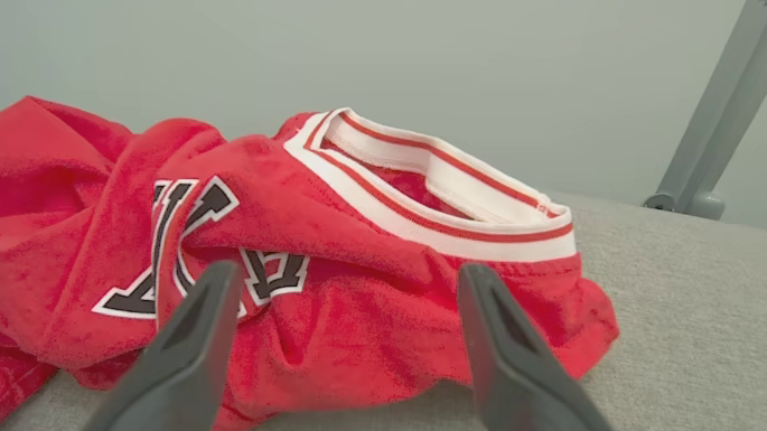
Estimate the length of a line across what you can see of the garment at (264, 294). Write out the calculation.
Physical span ≈ 11.3 cm
Opposite edges: (260, 421), (270, 138)
Span in the image = √((270 - 260)² + (421 - 138)²) = 283 px
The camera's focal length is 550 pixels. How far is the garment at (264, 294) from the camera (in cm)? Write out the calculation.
Depth = focal length · physical span / span in the image = 550 · 11.3 / 283 = 22.0 cm
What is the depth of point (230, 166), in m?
0.190
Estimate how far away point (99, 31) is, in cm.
71.6
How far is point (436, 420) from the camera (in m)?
0.224
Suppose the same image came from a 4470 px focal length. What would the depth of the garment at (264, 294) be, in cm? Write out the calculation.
Depth = focal length · physical span / span in the image = 4470 · 11.3 / 283 = 178.5 cm
